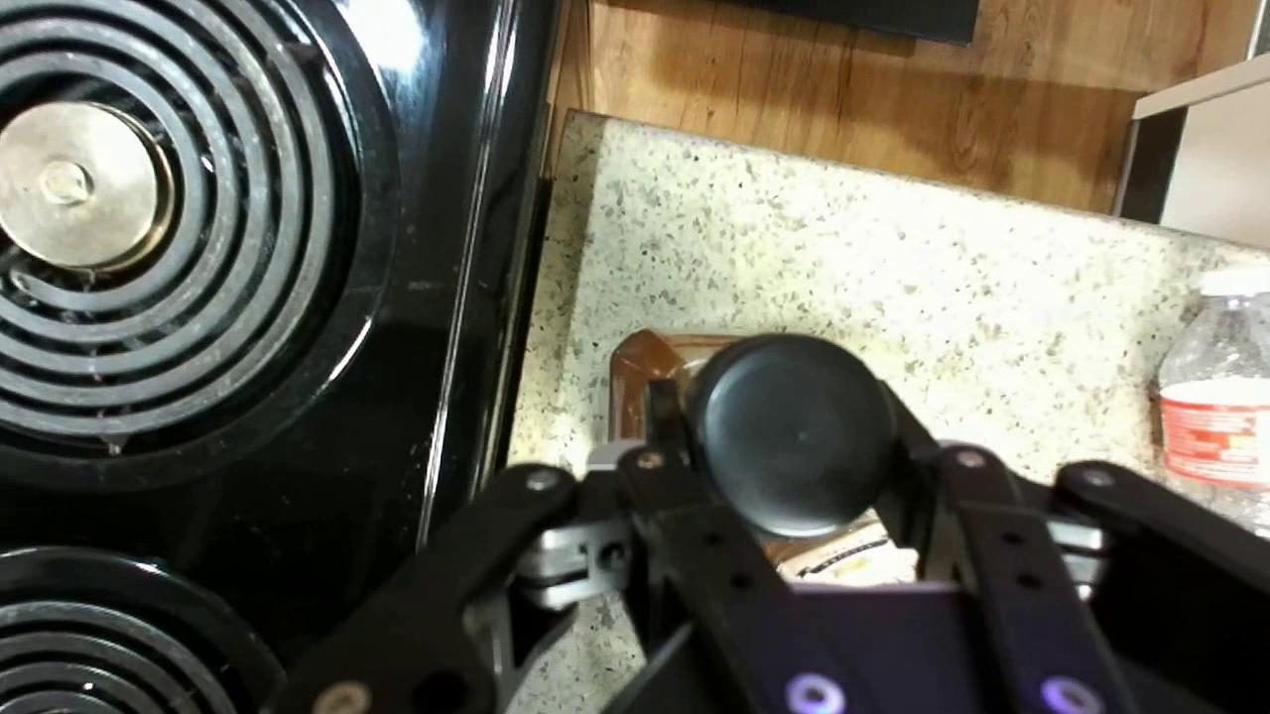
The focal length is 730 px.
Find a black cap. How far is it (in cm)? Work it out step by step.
Position in the image: (793, 436)
Endpoints: (716, 353), (869, 507)
Apparent size = √((869 - 716)² + (507 - 353)²) = 217 px
Actual size ≈ 4.3 cm
Depth = focal length × actual size / apparent size = 730 × 4.3 / 217 = 14.5 cm
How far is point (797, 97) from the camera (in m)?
1.170
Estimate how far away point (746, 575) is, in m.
0.090
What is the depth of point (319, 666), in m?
0.081
